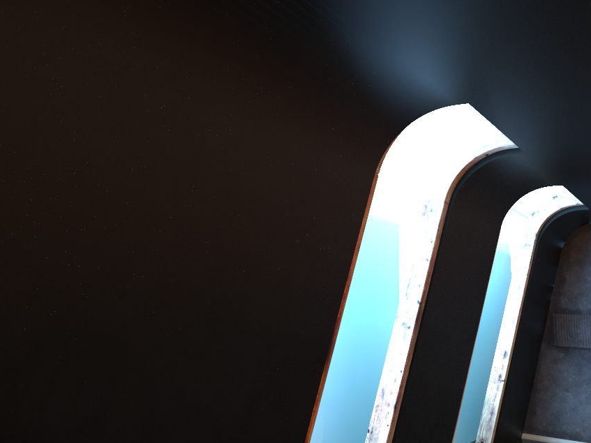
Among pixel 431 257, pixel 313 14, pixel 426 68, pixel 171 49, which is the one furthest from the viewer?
pixel 431 257

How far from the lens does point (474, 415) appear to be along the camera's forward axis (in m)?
9.16

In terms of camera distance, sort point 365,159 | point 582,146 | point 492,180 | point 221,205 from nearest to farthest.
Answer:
point 221,205
point 365,159
point 582,146
point 492,180

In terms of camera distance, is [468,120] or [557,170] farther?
[468,120]

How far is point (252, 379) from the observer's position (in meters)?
3.47

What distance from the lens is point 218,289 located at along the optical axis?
120 inches

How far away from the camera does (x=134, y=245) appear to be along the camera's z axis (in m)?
2.56

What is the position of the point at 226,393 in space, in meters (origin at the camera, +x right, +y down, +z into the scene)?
(-0.35, 0.85, 3.31)

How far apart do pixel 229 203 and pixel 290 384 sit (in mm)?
1360

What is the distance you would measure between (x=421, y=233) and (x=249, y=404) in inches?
93.2

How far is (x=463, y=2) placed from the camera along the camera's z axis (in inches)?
95.4

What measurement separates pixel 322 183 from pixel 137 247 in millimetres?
1303

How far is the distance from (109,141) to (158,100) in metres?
0.27

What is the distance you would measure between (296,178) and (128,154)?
3.78ft

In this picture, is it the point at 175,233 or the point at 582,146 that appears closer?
the point at 175,233

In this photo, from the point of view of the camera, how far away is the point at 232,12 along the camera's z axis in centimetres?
243

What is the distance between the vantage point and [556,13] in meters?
2.47

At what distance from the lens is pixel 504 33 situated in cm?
270

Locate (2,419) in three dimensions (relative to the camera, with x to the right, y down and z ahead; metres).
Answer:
(-1.01, 0.67, 2.30)

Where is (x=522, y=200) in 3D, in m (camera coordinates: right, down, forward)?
(3.89, -0.35, 10.48)

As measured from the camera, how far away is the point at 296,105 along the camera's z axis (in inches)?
123

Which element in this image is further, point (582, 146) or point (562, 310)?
point (562, 310)

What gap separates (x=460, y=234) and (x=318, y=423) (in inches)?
81.1
